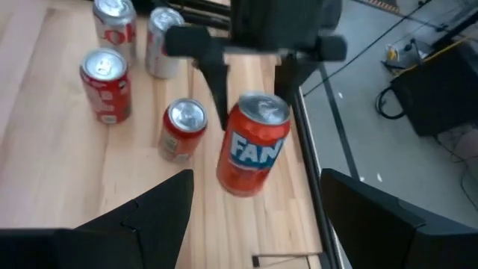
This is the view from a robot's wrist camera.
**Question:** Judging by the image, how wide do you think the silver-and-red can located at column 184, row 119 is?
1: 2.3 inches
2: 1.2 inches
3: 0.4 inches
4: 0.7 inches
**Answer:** 1

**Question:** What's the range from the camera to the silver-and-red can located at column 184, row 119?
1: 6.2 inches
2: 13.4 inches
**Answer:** 2

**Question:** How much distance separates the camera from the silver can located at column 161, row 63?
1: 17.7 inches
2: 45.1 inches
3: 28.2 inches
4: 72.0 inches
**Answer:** 1

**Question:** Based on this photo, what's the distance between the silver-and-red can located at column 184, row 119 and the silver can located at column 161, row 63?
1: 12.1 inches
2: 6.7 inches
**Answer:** 2

